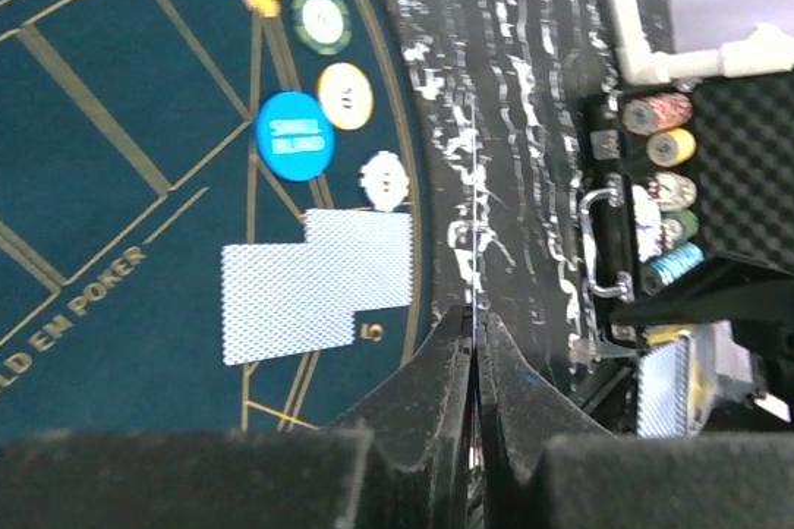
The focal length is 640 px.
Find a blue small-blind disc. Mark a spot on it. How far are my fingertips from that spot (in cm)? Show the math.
Where the fingertips would meet: at (471, 322), depth ≈ 14.9 cm
Blue small-blind disc: at (293, 123), depth ≈ 35.5 cm
Ahead = object depth − fingertip depth = 35.5 − 14.9 = 20.6 cm
Right of the fingertips ≈ -10.3 cm
Down from the fingertips ≈ -8.6 cm
Total distance = √(ahead² + right² + down²) = √(20.6² + (-10.3)² + (-8.6)²) = 24.6 cm
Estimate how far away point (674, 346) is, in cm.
31.7
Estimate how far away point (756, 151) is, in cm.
78.4
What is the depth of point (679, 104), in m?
0.745
